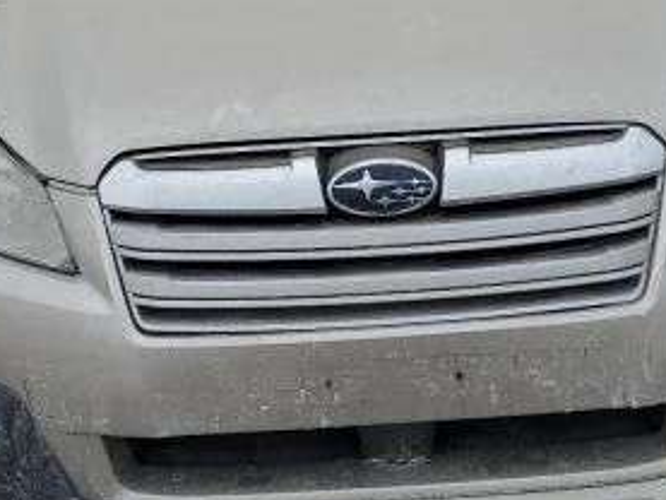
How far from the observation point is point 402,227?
1.80m

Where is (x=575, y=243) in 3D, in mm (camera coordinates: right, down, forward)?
(380, -10, 1822)

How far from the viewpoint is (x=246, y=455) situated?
1.95 m

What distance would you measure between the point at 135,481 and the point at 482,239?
26.9 inches

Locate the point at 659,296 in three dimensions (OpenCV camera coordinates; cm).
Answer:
(50, 7, 180)

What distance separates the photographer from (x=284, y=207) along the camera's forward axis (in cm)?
180

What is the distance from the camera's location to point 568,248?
182cm

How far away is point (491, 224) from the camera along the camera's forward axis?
71.1 inches

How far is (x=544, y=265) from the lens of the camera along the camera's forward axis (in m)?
1.82

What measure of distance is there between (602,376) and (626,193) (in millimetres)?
286

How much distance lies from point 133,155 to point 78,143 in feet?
0.34

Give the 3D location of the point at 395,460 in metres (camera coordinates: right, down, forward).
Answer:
(0.10, 0.34, 1.92)

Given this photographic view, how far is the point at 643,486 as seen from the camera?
1.87 metres

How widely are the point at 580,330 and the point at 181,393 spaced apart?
2.04ft

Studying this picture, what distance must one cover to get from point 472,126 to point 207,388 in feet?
1.90

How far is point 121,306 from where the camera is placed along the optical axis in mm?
1840

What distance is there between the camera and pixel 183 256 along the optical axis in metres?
1.82

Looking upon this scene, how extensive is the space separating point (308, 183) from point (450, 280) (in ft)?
0.87
